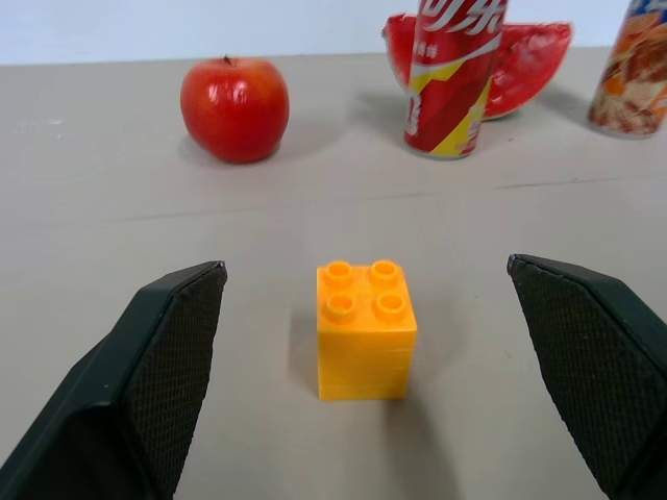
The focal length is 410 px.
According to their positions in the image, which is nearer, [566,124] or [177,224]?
[177,224]

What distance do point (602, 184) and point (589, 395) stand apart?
264 mm

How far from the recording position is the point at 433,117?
288mm

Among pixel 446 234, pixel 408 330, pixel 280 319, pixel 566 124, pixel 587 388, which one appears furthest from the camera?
pixel 566 124

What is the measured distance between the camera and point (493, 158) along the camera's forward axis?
315 mm

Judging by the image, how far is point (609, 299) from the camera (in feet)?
0.23

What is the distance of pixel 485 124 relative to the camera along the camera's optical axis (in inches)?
14.09

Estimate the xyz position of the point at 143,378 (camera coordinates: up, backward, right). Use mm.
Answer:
(-19, -60, -28)

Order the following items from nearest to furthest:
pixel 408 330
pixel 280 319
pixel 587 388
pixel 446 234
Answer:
pixel 587 388 → pixel 408 330 → pixel 280 319 → pixel 446 234

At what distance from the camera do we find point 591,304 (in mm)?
71

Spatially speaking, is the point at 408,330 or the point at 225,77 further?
the point at 225,77

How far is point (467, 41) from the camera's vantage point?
0.841 ft

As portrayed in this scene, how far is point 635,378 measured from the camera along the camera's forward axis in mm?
61

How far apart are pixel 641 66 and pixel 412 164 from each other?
192mm

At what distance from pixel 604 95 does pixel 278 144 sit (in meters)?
0.27

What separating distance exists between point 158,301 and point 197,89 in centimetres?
24.0

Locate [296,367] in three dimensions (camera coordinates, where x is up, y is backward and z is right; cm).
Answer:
(-4.6, -16.3, -1.5)

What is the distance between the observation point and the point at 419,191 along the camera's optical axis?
0.915 feet

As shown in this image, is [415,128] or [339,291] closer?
[339,291]

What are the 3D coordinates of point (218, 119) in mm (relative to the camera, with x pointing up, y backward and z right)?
(86, -270, -76)

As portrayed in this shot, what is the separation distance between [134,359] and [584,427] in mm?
77

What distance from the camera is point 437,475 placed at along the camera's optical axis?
0.424 feet

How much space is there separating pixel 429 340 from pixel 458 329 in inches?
0.56
